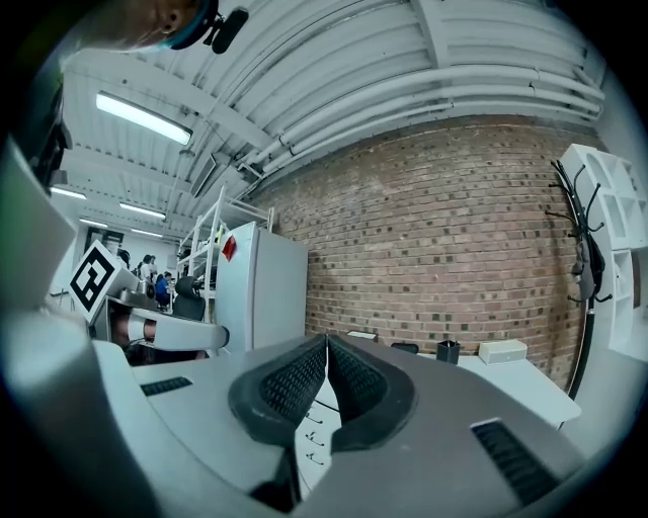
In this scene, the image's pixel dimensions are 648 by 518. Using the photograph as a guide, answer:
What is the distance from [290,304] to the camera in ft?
3.50

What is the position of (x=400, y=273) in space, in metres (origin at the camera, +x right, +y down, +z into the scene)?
(0.477, 0.093, 0.940)

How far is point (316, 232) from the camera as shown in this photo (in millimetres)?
1359

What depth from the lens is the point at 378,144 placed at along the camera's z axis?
1.16m

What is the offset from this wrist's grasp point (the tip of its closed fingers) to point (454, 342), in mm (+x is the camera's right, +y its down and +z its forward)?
(675, 386, 502)

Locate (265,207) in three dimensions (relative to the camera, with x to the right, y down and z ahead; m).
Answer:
(-0.814, -0.683, 1.885)

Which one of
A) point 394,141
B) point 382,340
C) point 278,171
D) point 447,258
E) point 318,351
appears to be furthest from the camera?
point 278,171

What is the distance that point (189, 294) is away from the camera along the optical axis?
911 millimetres

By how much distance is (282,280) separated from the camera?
102.5 centimetres

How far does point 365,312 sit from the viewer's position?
1026 mm

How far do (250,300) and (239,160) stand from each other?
1.94 metres

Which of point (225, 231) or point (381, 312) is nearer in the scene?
point (381, 312)

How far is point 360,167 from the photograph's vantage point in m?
1.21

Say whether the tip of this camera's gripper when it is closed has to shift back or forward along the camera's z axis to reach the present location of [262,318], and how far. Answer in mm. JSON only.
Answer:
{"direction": "forward", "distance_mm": 752}

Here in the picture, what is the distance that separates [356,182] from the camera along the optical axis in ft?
3.99

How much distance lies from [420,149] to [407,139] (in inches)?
6.79

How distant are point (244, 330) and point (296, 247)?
679 millimetres

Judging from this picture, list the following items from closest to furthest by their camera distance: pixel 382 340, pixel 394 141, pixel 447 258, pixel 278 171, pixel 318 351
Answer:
pixel 318 351 → pixel 447 258 → pixel 382 340 → pixel 394 141 → pixel 278 171

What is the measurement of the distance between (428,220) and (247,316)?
1.26m

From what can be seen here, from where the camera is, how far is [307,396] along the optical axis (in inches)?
3.02

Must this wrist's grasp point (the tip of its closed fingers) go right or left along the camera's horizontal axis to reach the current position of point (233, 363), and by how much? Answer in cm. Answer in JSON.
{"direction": "left", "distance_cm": 4.1}

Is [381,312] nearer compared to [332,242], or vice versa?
[381,312]

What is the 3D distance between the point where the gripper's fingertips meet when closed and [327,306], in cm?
113.0

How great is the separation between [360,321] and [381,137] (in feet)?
5.25

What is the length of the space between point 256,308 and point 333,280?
60.4 centimetres

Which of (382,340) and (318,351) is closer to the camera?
(318,351)

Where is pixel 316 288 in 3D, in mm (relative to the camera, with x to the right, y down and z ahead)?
(-92, 249, 1272)
